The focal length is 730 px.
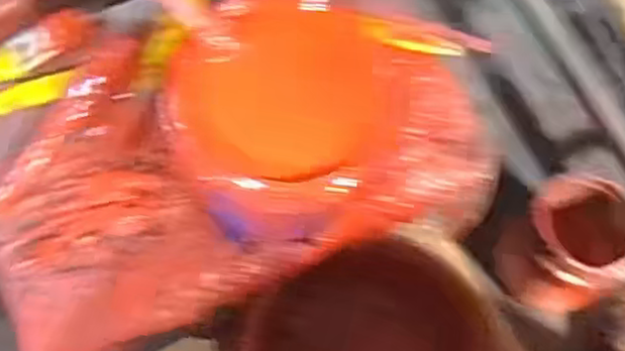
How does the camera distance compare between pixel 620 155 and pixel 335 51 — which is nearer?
pixel 335 51

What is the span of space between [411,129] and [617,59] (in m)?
0.26

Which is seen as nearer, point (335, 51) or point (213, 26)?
point (213, 26)

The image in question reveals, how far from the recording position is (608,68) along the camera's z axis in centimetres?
71.4

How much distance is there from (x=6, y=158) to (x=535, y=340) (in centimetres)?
50.8

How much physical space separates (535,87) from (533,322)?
0.26 meters

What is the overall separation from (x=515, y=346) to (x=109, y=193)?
1.339 ft

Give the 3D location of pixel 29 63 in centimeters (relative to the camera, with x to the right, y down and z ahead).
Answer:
(-22.1, -8.8, 56.1)

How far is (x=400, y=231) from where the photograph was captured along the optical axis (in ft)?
2.13

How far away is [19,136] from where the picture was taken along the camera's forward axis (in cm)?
54.9

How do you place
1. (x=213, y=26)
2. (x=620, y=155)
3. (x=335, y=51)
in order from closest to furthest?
(x=213, y=26)
(x=335, y=51)
(x=620, y=155)

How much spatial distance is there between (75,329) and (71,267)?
4.4 centimetres

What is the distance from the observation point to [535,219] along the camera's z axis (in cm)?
64.9

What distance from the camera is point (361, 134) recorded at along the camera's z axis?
0.55 m

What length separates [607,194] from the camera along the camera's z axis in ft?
2.12

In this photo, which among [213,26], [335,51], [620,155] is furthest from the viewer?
[620,155]

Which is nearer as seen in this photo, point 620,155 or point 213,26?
point 213,26

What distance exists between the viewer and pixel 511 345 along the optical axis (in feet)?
2.31

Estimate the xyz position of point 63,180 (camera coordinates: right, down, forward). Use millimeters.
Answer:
(-190, 3, 549)

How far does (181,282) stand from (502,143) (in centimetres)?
41.3

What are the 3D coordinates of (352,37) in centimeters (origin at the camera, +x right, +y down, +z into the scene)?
(2.9, -10.1, 53.7)

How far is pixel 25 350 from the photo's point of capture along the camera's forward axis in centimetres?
51.3

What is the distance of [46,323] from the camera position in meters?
0.52
